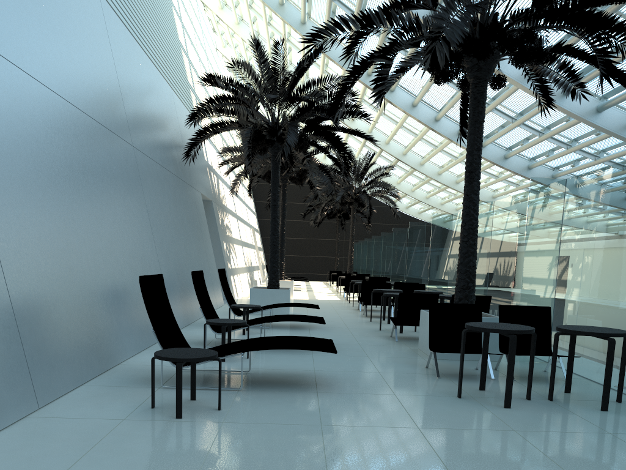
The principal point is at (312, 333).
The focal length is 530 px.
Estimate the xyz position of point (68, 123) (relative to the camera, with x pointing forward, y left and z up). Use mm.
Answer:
(6486, 2972, 2565)

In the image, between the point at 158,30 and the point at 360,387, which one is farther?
the point at 158,30

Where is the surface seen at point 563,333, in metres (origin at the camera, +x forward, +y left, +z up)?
(5.50, -2.59, 0.01)

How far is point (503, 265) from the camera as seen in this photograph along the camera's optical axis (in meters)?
9.76

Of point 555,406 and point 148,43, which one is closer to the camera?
point 555,406

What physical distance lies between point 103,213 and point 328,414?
4.37 m

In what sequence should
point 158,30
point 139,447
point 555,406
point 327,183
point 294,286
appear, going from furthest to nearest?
point 294,286 → point 327,183 → point 158,30 → point 555,406 → point 139,447

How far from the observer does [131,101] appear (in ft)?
31.4

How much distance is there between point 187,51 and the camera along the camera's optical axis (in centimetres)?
1818

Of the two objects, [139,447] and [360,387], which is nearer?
[139,447]

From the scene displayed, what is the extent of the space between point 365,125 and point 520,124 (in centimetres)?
1022

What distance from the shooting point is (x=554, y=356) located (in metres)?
5.53

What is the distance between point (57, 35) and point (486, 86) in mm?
5862

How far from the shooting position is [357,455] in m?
3.81

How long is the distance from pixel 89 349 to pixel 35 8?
13.1 feet

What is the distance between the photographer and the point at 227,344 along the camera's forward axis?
6336mm

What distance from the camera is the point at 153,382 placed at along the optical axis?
475cm

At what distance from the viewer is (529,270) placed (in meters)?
7.69

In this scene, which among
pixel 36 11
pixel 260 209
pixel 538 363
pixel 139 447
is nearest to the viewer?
pixel 139 447

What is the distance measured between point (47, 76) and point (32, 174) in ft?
5.22

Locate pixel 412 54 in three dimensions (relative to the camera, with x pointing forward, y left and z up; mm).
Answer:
(8889, -1667, 4657)

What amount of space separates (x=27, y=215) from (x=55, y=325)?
3.51 ft

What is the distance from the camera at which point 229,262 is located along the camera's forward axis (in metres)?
18.7
